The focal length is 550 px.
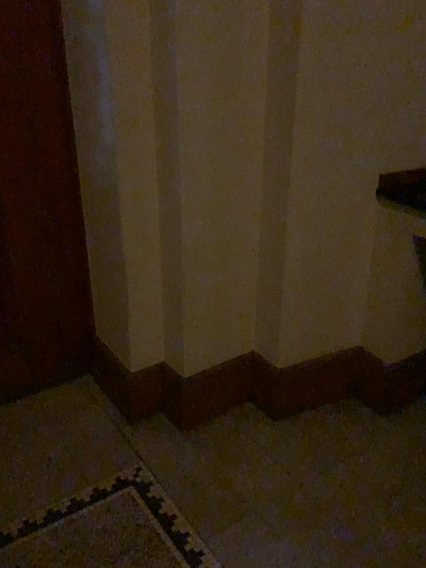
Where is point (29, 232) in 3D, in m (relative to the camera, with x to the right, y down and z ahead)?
(-0.70, -0.20, 2.10)

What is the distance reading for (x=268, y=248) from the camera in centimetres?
209

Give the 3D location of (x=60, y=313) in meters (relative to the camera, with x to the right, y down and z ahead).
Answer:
(-0.64, 0.12, 2.31)

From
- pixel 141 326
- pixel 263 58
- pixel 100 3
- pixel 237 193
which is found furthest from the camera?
pixel 141 326

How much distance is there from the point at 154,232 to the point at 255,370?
0.75 m

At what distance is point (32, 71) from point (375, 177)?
1.27 m

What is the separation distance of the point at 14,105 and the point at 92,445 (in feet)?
4.20

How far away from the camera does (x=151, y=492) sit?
6.25 ft

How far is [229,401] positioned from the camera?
227 cm

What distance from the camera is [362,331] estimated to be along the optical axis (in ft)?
7.35

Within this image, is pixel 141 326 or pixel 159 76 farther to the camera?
pixel 141 326

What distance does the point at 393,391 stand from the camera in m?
2.27

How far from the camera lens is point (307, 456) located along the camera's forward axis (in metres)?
2.07

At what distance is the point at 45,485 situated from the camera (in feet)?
6.35

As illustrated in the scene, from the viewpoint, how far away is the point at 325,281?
6.92 feet

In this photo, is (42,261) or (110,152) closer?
(110,152)

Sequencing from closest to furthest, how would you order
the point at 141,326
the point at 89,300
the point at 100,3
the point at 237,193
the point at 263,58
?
the point at 100,3 → the point at 263,58 → the point at 237,193 → the point at 141,326 → the point at 89,300

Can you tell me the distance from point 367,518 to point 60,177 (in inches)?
63.5

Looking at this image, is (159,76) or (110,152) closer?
(159,76)

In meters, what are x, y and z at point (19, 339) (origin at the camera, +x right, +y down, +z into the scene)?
(-0.79, 0.23, 2.26)

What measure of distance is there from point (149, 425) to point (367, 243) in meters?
1.12

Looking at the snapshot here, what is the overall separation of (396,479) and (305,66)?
4.72 feet

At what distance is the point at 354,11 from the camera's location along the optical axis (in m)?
1.68
